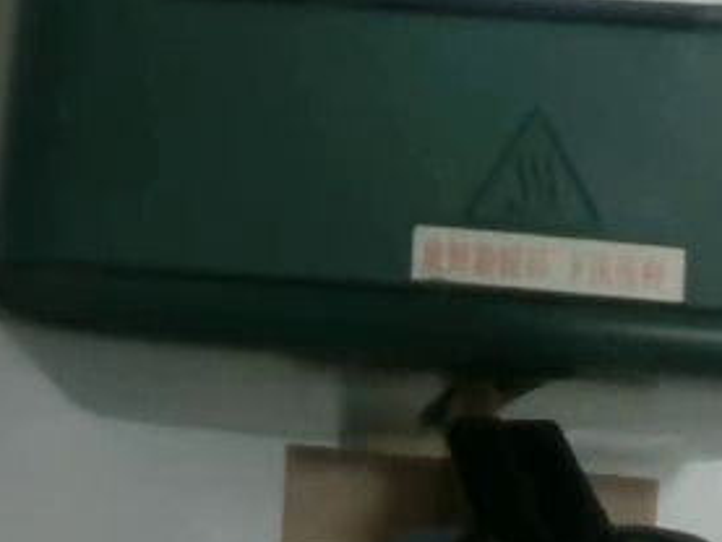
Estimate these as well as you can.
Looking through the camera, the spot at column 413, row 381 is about 19.7 centimeters away.
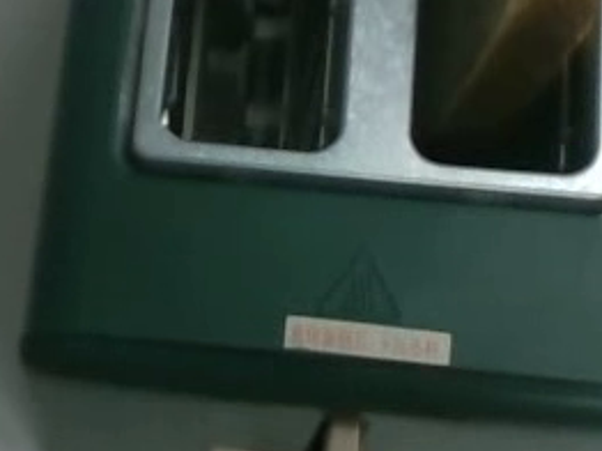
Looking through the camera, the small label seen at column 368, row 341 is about 25.4 centimeters away.
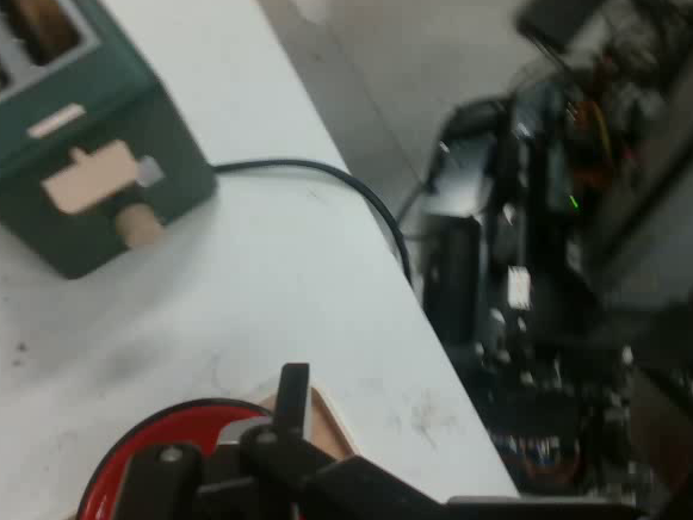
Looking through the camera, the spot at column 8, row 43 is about 42.5 centimeters away.
